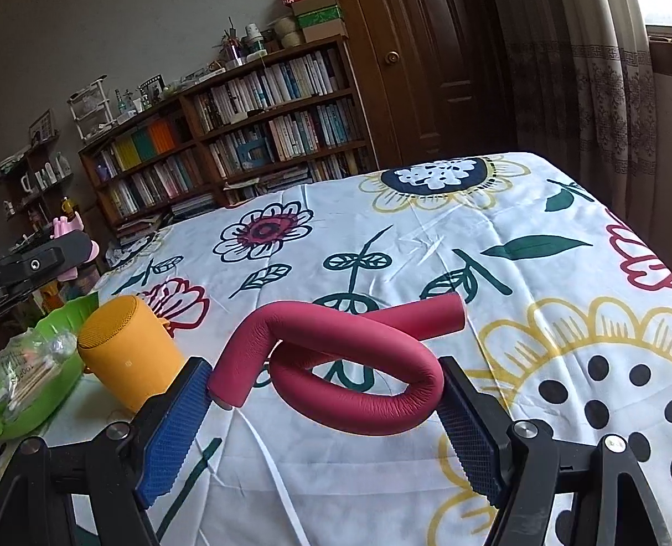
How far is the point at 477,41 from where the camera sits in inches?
52.91

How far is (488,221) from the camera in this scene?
335 mm

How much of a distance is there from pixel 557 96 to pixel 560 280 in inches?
52.58

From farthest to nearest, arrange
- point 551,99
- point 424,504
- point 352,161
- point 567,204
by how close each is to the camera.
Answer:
point 352,161
point 551,99
point 567,204
point 424,504

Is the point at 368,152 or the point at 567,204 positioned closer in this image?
the point at 567,204

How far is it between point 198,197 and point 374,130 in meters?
0.984

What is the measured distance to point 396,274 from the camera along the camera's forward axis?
0.300 metres

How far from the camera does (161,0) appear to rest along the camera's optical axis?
1.225 metres

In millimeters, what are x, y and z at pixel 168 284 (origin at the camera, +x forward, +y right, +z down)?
(405, -218, 15)

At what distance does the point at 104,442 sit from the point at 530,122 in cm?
174.3

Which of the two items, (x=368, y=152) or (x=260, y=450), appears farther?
(x=368, y=152)

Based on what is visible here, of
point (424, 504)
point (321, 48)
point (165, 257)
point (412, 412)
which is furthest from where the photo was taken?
point (321, 48)

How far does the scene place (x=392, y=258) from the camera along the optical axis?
324 millimetres

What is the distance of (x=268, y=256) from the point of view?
0.392 meters

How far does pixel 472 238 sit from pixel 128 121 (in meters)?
1.842

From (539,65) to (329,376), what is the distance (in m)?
1.548

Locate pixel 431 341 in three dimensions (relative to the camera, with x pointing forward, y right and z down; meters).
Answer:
(0.232, 0.068, 0.048)

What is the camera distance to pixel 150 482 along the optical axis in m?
0.060

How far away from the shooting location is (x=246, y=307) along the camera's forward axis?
318mm

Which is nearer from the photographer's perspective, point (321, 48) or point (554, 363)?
point (554, 363)

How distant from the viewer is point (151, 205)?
1.711 m

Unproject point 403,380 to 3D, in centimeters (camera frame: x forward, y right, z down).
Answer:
(10.3, 2.1, 3.4)

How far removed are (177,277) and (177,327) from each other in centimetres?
11.2
